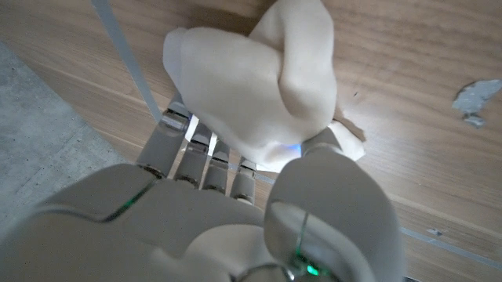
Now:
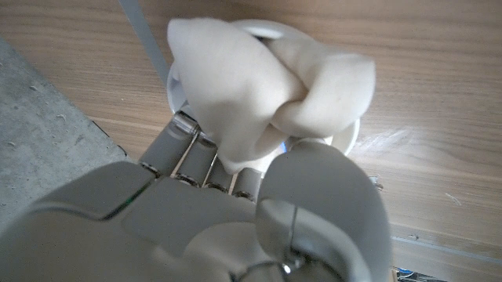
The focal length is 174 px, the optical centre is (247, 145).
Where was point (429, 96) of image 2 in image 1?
out of view
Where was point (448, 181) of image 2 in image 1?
out of view
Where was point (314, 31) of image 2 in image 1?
out of view
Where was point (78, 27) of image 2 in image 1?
out of view
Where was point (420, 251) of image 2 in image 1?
[420, 253]
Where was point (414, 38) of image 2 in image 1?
out of view
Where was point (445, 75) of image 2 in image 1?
out of view
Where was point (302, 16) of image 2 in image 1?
out of view
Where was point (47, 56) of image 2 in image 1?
out of view
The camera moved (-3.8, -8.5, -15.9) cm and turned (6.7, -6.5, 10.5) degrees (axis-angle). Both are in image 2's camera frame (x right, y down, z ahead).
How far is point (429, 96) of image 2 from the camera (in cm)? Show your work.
Same point in image 1: out of view, so can't triangulate
Estimated depth ≈ 14.5 cm
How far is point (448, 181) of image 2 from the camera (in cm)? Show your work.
Same point in image 1: out of view, so can't triangulate
Estimated depth ≈ 21.3 cm
